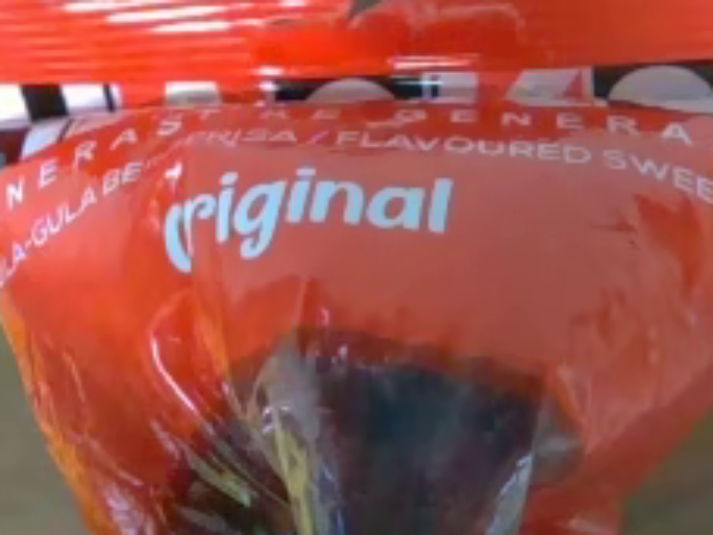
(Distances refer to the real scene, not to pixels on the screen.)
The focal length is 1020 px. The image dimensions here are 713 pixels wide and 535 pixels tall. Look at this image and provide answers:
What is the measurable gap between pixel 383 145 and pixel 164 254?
0.077 feet

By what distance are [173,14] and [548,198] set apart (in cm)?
4.3

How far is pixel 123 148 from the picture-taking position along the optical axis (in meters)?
0.105

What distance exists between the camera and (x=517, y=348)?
83 mm

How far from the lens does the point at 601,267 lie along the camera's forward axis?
0.283ft

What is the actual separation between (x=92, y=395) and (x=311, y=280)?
28 millimetres

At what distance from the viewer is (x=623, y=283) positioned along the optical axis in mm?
86

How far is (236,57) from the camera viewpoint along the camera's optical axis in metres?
0.105

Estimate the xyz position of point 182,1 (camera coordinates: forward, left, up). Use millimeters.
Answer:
(104, 18, 27)

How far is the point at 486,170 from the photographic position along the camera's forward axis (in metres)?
0.093

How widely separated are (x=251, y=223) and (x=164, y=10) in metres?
0.026

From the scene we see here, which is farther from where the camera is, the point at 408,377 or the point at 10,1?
the point at 10,1

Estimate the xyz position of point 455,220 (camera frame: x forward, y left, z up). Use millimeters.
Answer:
(90, -9, 4)

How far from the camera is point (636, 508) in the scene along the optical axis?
16.9 cm

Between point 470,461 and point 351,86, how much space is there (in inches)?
1.74

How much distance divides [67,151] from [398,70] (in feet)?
0.117

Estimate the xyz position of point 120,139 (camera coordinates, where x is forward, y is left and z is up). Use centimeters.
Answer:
(10.6, 2.4, 1.3)

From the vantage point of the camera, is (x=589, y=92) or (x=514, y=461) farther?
(x=589, y=92)

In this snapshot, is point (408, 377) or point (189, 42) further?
point (189, 42)

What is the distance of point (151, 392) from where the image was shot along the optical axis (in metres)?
0.098

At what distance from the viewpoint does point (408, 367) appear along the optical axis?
0.083 meters
